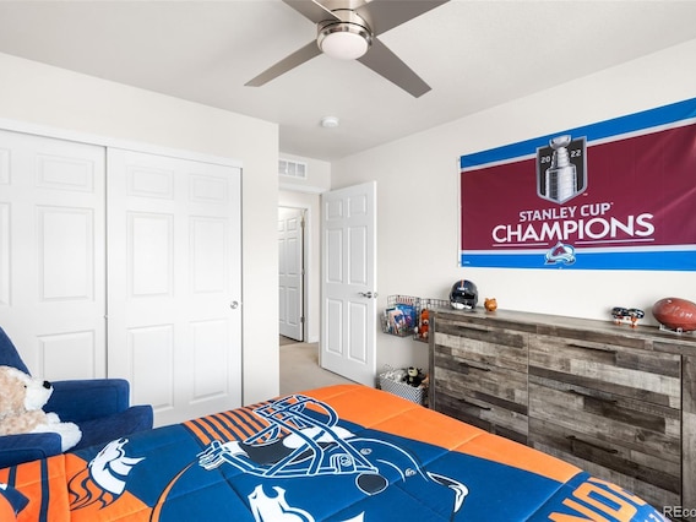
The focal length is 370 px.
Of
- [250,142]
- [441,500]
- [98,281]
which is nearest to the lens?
[441,500]

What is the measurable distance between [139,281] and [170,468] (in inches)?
73.5

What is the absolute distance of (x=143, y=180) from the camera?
2704mm

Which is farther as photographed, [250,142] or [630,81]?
[250,142]

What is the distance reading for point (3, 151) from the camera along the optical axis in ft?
7.30

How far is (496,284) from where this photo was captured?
9.37 ft

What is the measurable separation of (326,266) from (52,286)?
252 centimetres

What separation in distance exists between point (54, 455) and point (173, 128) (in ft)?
7.38

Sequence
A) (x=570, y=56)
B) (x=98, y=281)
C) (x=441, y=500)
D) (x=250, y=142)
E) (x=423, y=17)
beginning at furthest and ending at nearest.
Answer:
(x=250, y=142) > (x=98, y=281) > (x=570, y=56) > (x=423, y=17) > (x=441, y=500)

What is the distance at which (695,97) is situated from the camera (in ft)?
6.50

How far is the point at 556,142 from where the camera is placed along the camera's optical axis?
8.24 feet

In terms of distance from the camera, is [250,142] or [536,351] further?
[250,142]

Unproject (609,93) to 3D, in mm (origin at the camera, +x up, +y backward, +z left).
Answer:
(1032, -2274, -1615)

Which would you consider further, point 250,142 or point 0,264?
point 250,142

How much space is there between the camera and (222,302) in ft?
10.0

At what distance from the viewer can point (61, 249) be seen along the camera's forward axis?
2.39m

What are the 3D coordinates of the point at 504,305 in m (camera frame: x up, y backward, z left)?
(-0.34, -2.81, -1.19)

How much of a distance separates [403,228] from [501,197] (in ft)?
3.31

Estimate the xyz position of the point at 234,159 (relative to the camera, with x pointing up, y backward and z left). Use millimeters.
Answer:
(844, -3100, 946)

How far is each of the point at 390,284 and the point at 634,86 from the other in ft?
7.79

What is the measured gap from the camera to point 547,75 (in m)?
2.36

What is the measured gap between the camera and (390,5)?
53.0 inches

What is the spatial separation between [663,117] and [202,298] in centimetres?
326
